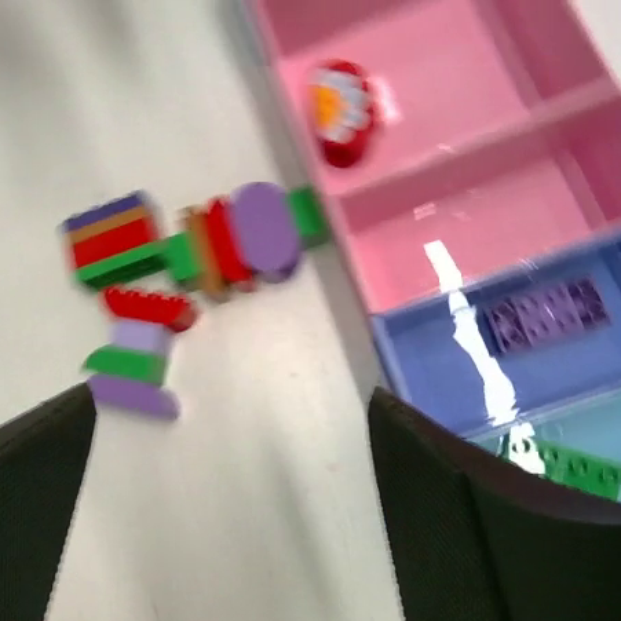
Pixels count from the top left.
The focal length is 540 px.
Drag the green brick @ (581, 470) horizontally toward the nearest side edge of the frame. Which of its sides is at the front, right or left?
Right.
If you were aiming the camera, would you swing it right or left to put the purple brick @ (548, 317) dead centre?
Right.
Seen from the wrist camera, if a straight sideways move brings the gripper against the purple brick @ (548, 317), which side of the purple brick @ (548, 317), left or right, gets touched?
Left.
Once the photo is flipped left to right, which side of the frame holds the green brick @ (581, 470), right or left?
Left.
